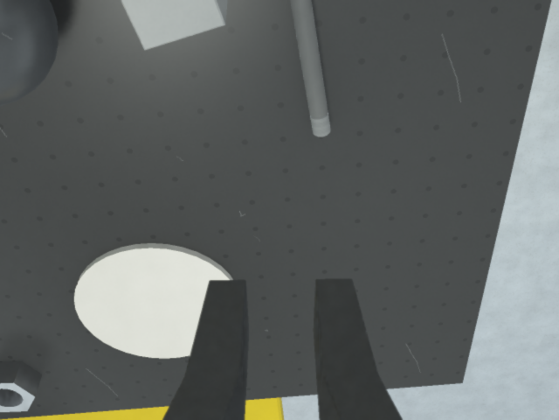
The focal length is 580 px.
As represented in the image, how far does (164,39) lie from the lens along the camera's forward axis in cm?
21.4

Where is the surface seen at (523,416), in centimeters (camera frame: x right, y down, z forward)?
(86.5, 72.9, 203.6)

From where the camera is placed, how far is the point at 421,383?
41.7cm

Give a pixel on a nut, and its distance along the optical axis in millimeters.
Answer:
[11, 380], 369 millimeters

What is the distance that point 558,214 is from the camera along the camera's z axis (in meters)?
1.443

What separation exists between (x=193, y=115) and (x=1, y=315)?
186mm

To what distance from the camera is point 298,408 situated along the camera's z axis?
1.941m

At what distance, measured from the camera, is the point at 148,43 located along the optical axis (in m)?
0.215

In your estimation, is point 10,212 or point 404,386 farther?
point 404,386

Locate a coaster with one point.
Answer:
(146, 297)

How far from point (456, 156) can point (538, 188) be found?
122.0cm

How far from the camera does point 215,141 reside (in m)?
0.280

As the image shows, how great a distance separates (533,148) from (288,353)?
1.113 metres

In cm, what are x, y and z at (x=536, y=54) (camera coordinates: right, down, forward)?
(11.6, -7.0, 25.8)

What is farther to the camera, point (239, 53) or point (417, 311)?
point (417, 311)

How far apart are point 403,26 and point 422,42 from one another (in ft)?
0.038

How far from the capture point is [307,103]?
10.60 inches

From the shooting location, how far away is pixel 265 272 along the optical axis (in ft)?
1.110

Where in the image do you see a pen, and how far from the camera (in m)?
[311,66], 0.248 m
